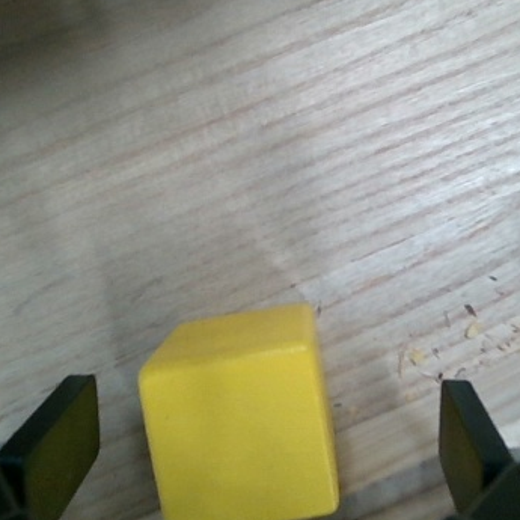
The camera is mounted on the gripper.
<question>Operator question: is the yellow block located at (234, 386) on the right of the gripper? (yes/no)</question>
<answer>no</answer>
